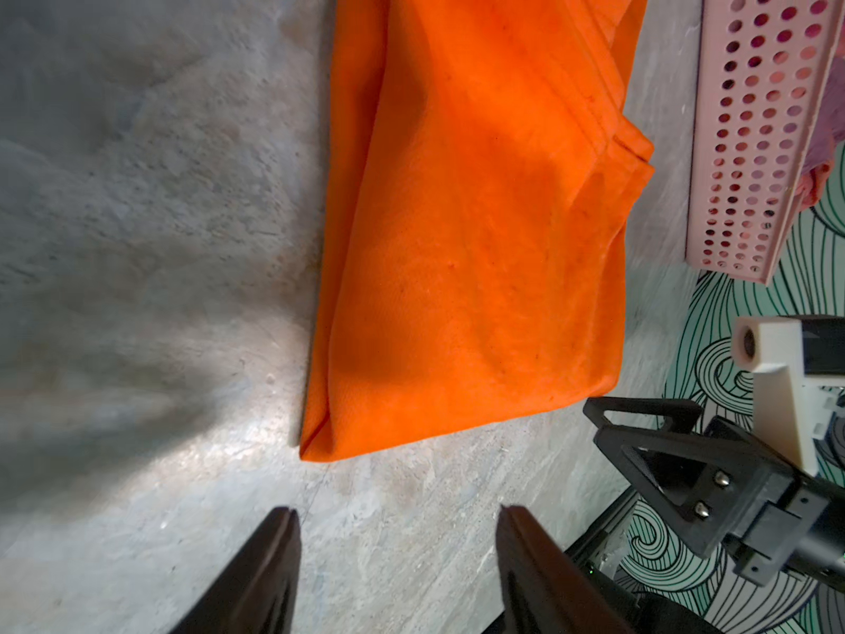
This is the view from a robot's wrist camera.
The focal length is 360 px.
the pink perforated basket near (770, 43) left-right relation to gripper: Right.
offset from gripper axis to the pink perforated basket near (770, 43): Right 11.4 inches and up 5.7 inches.
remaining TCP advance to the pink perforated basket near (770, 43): 10.9 inches.
